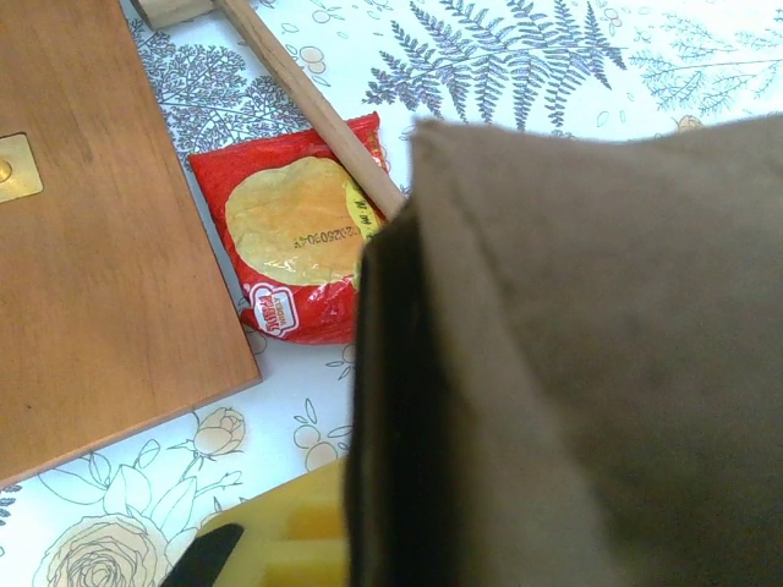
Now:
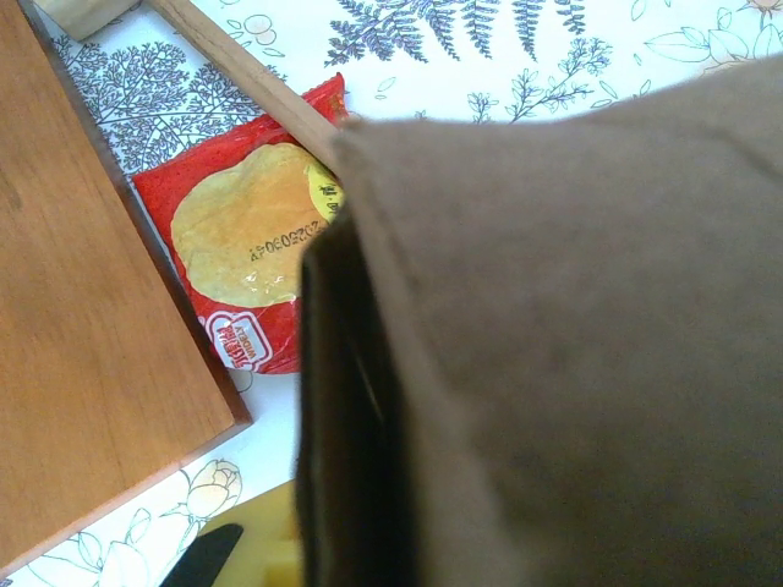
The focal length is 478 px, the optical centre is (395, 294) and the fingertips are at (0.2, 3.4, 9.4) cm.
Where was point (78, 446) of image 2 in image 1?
[119, 374]
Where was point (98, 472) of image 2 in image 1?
[133, 398]
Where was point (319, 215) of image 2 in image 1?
[353, 223]
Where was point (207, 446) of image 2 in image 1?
[220, 395]
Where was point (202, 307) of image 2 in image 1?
[248, 277]
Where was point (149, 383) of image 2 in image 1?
[189, 332]
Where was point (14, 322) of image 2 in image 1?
[72, 258]
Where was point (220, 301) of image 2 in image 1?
[264, 274]
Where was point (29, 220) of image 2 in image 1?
[98, 174]
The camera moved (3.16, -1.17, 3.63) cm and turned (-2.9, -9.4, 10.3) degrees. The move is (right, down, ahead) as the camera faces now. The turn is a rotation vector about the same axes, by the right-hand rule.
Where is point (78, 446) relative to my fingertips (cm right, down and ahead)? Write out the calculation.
Same point in image 1: (119, 374)
Lens distortion: small
With the camera's turn undone = (119, 374) rotated by (2.9, 9.4, -10.3) degrees = (231, 382)
Disparity in x = 231 - 78 = 153 px
Pixels from centre = 231 - 395 = -164 px
Depth = (focal length * move right - pixels from centre * move ahead) / disparity = (478 * 3.16 - (-164) * 3.63) / 153 = (1510.48 - (-595.32)) / 153 = 2105.8 / 153 = 13.8 cm
Right of the camera = (x - centre x) * depth / focal length = (78 - 395) * 13.8 / 478 = -9.2 cm
Down from the camera = (y - centre y) * depth / focal length = (446 - 294) * 13.8 / 478 = 4.4 cm
From the fingertips = (right, down, depth) - fingertips = (-9.2, 4.4, 13.8) - (0.2, 3.4, 9.4) = (-9.4, 1.0, 4.4) cm
Between the fingers? no
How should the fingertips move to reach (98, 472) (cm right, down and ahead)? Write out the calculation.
Same point in image 1: (133, 398)
Lens distortion: small
With the camera's turn undone = (133, 398) rotated by (2.9, 9.4, -10.3) degrees = (248, 402)
Disparity in x = 248 - 98 = 150 px
Pixels from centre = 248 - 395 = -147 px
Depth = (focal length * move right - pixels from centre * move ahead) / disparity = (478 * 3.16 - (-147) * 3.63) / 150 = (1510.48 - (-533.61)) / 150 = 2044.09 / 150 = 13.6 cm
Right of the camera ~ -8.6 cm
Down from the camera ~ 5.1 cm
From the fingertips = (right, down, depth) - fingertips = (-8.6, 5.1, 13.6) - (0.2, 3.4, 9.4) = (-8.8, 1.7, 4.2) cm
Between the fingers? no
